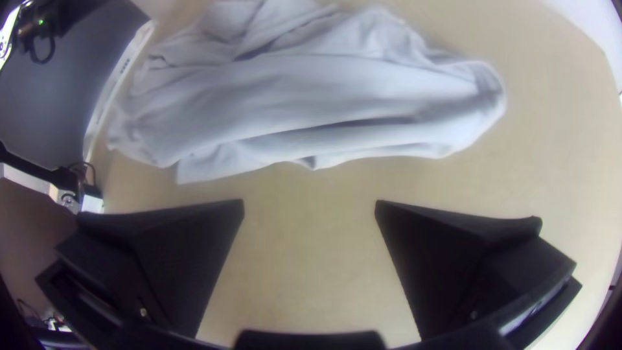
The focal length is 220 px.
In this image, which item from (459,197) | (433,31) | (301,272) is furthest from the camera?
(433,31)

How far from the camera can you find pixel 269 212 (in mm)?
196

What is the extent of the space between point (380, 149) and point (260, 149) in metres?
0.099

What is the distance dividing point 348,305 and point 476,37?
0.981 ft

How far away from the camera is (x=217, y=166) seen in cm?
22.9

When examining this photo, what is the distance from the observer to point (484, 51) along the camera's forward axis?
0.169 meters

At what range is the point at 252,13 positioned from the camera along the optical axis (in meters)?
0.286

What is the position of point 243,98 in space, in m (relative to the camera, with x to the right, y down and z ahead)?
(-0.059, -0.043, 0.184)

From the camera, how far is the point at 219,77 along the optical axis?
0.210 meters

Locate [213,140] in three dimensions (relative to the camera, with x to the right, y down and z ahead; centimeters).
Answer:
(-8.9, -0.7, 18.8)

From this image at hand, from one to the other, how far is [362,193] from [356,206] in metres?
0.012

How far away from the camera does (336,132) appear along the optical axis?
6.28 inches

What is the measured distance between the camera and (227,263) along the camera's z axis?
0.193 meters

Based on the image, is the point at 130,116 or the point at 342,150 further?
the point at 130,116

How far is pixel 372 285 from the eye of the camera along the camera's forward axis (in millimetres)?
148

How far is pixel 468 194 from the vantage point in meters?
0.144

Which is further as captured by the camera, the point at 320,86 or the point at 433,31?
the point at 433,31

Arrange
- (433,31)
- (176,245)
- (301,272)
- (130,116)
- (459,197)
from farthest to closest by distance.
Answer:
(130,116) → (433,31) → (301,272) → (459,197) → (176,245)

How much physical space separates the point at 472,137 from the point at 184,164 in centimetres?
31.5

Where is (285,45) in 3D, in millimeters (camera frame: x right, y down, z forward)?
(-28, -110, 219)

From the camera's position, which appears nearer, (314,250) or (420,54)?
(420,54)

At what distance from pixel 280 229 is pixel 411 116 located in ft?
0.467
